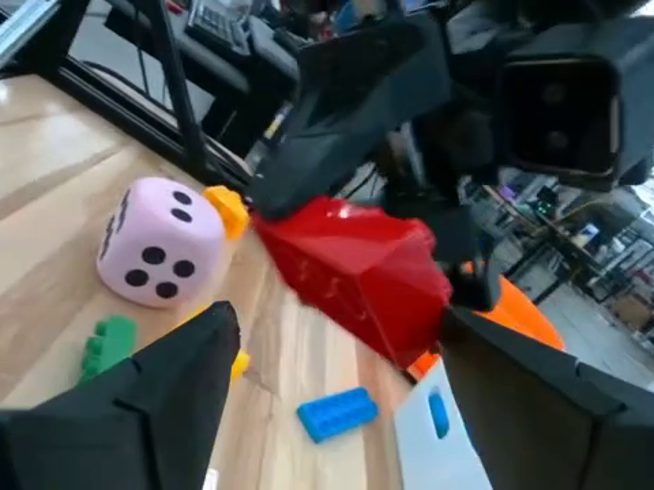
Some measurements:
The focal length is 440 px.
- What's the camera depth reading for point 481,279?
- Approx. 21 cm.
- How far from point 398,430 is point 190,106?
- Approx. 45 cm.
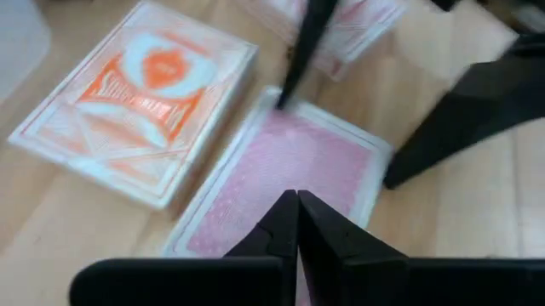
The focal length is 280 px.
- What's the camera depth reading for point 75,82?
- Approx. 12 cm.
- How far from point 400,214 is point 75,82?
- Approx. 16 cm.
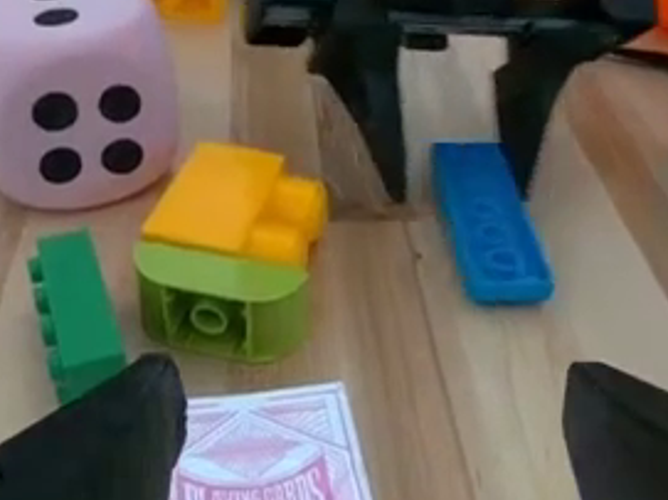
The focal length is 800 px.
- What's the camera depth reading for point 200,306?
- Approx. 27 cm.
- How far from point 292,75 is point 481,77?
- Approx. 11 cm.
